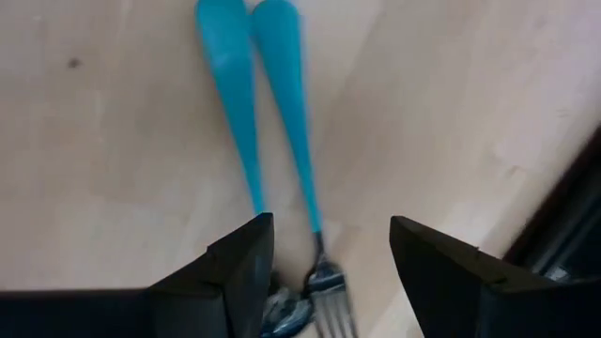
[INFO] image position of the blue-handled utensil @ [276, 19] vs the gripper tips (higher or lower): Higher.
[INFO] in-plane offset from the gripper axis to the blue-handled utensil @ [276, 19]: Left by 21 mm, up by 70 mm.
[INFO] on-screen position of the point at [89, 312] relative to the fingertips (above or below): Below.
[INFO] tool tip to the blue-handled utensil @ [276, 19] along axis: 42 mm.
